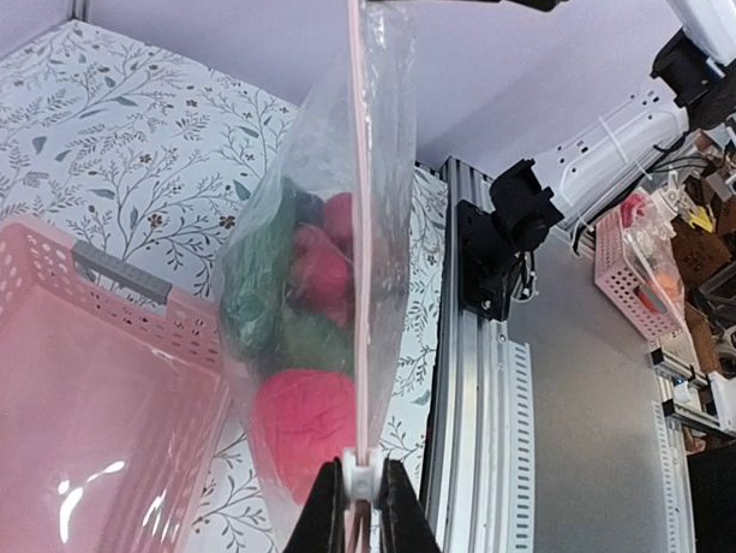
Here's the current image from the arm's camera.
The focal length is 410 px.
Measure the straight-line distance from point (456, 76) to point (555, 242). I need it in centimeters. approximately 34.2 centimeters
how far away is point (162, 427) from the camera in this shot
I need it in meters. approximately 0.268 meters
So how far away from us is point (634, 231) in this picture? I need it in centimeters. approximately 58.9 centimeters
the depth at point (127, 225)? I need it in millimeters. approximately 347 millimeters
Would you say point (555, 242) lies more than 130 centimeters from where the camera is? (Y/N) N
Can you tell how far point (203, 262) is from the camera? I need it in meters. approximately 0.367 meters
